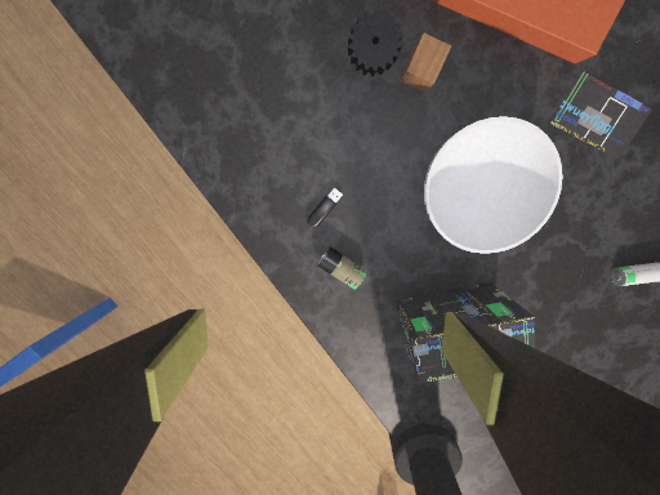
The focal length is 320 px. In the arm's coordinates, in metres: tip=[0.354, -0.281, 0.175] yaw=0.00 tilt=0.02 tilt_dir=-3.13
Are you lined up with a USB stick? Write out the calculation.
USB stick: pixel (324, 208)
Going straight down, the gripper lands at: (332, 213)
Gap right in the image: about -0.010 m
Gap up in the image: about 0.008 m
Image right, in the arm's axes = (cos(yaw), sin(yaw)) = (cos(0.00), sin(0.00)) = (1.000, 0.000)
Image up, in the arm's axes = (-sin(yaw), cos(yaw)) = (0.000, 1.000)
Move = gap right * image right + gap up * image up = -0.010 * (1.000, 0.000) + 0.008 * (0.000, 1.000) = (-0.010, 0.008) m
Goal = tip + move = (0.354, -0.281) + (-0.010, 0.008) = (0.344, -0.273) m
Length of the move = sqrt((-0.010)^2 + 0.008^2) = 0.013 m
Lined up (within 0.02 m)? 0.013 < 0.02, so yes
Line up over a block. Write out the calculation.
Block: pixel (426, 62)
Going straight down, the gripper lands at: (332, 213)
Gap right in the image: about 0.082 m
Gap up in the image: about 0.144 m
Image right, in the arm's axes = (cos(yaw), sin(yaw)) = (cos(0.00), sin(0.00)) = (1.000, 0.000)
Image up, in the arm's axes = (-sin(yaw), cos(yaw)) = (0.000, 1.000)
Move = gap right * image right + gap up * image up = 0.082 * (1.000, 0.000) + 0.144 * (0.000, 1.000) = (0.082, 0.144) m
Goal = tip + move = (0.354, -0.281) + (0.082, 0.144) = (0.436, -0.137) m
Length of the move = sqrt(0.082^2 + 0.144^2) = 0.166 m
Lined up before the move (within 0.02 m)? 0.166 >= 0.02, so no
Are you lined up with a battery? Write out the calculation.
Battery: pixel (342, 268)
Going straight down, the gripper lands at: (332, 213)
Gap right in the image: about 0.011 m
Gap up in the image: about -0.056 m
Image right, in the arm's axes = (cos(yaw), sin(yaw)) = (cos(0.00), sin(0.00)) = (1.000, 0.000)
Image up, in the arm's axes = (-sin(yaw), cos(yaw)) = (0.000, 1.000)
Move = gap right * image right + gap up * image up = 0.011 * (1.000, 0.000) + (-0.056) * (0.000, 1.000) = (0.011, -0.056) m
Goal = tip + move = (0.354, -0.281) + (0.011, -0.056) = (0.365, -0.337) m
Length of the move = sqrt(0.011^2 + (-0.056)^2) = 0.057 m
Lined up (within 0.02 m)? 0.057 >= 0.02, so no
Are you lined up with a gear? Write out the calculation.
Gear: pixel (374, 34)
Going straight down, the gripper lands at: (332, 213)
Gap right in the image: about 0.036 m
Gap up in the image: about 0.170 m
Image right, in the arm's axes = (cos(yaw), sin(yaw)) = (cos(0.00), sin(0.00)) = (1.000, 0.000)
Image up, in the arm's axes = (-sin(yaw), cos(yaw)) = (0.000, 1.000)
Move = gap right * image right + gap up * image up = 0.036 * (1.000, 0.000) + 0.170 * (0.000, 1.000) = (0.036, 0.170) m
Goal = tip + move = (0.354, -0.281) + (0.036, 0.170) = (0.390, -0.111) m
Length of the move = sqrt(0.036^2 + 0.170^2) = 0.174 m
Lined up (within 0.02 m)? 0.174 >= 0.02, so no
